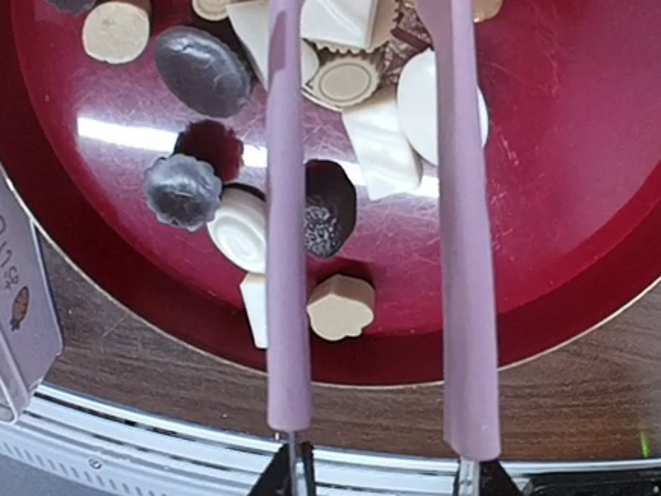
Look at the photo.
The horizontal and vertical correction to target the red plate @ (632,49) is 4 in right and 3 in up.
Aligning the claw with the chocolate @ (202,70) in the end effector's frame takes 2 in left and 2 in up.
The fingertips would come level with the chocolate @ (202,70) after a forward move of 4 in.
